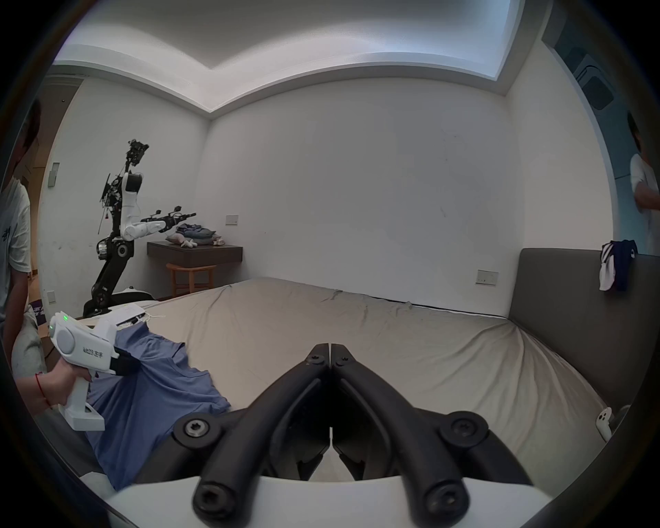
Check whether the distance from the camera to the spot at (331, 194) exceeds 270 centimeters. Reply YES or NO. NO
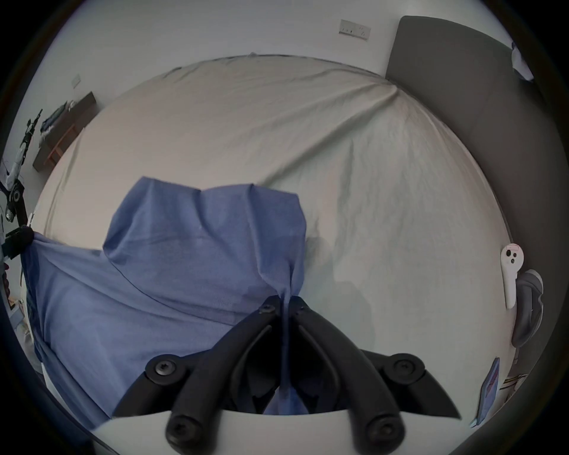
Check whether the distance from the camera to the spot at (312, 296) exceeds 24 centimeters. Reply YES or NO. NO
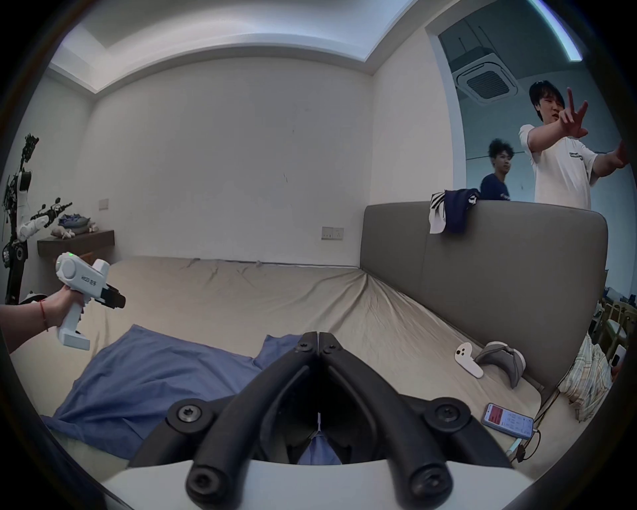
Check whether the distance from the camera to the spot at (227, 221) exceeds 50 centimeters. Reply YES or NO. YES
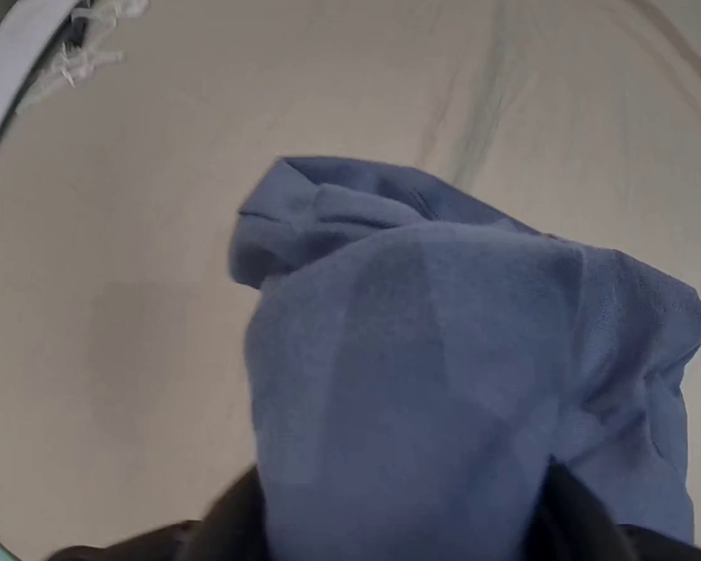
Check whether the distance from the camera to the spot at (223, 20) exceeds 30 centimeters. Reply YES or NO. NO
